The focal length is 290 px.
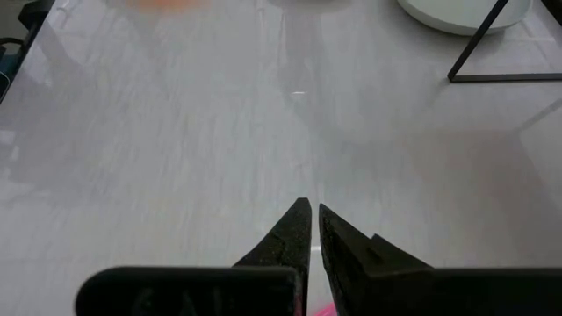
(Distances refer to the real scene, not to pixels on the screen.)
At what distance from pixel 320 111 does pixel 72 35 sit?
33.4 cm

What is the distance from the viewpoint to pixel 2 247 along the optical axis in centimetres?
23.9

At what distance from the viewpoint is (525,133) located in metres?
0.316

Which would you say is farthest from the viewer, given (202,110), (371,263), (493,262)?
(202,110)

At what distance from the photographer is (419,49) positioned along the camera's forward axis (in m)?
0.376

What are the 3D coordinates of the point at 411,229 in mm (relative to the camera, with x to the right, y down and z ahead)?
(116, 63, 259)

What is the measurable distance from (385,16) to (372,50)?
0.256 ft

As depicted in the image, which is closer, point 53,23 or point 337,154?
point 337,154

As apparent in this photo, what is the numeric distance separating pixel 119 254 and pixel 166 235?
4.0cm

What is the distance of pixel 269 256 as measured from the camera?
6.4 centimetres

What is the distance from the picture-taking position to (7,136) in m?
0.291

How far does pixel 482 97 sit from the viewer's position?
0.339m

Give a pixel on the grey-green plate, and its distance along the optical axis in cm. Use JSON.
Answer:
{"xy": [461, 13], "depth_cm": 41.6}

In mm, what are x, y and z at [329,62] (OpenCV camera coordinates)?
(58, -122, 358)

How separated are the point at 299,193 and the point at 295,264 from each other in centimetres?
21.2

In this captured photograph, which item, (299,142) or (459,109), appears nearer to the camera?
(299,142)

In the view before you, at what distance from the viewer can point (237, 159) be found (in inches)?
11.32

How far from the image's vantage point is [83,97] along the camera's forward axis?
318mm
